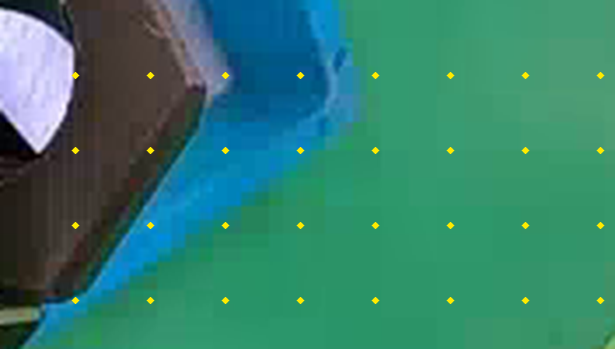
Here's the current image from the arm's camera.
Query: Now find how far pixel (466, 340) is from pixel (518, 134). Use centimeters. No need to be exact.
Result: 20 centimeters
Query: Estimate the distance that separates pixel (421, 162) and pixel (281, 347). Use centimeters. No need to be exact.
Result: 19 centimeters
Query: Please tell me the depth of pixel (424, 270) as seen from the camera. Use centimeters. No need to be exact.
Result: 64 centimeters
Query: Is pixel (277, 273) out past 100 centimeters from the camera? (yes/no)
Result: No
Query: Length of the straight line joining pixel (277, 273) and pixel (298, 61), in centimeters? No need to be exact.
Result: 18 centimeters
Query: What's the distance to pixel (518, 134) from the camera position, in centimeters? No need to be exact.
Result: 69 centimeters
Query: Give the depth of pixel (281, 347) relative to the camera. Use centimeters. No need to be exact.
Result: 56 centimeters
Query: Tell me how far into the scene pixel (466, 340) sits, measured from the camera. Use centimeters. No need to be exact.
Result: 69 centimeters
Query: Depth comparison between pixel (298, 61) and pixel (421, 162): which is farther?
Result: Pixel (421, 162)
